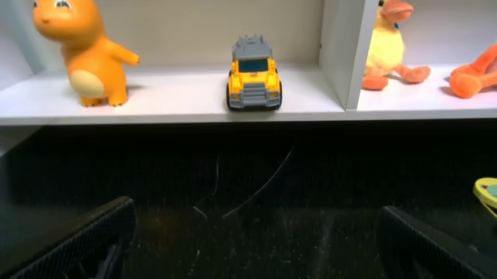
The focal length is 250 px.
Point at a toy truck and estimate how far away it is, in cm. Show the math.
Position in the image: (254, 91)
Edges: (252, 37), (254, 109)
Span in the image = √((254 − 252)² + (109 − 37)²) = 72 px
True span ≈ 8.3 cm
Depth = focal length × true span ÷ span in the image = 250 × 8.3 ÷ 72 = 28.8 cm
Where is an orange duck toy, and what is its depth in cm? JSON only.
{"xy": [474, 77], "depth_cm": 28.7}
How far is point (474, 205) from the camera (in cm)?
28.0
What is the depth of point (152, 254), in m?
0.252
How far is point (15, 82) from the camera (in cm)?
43.7
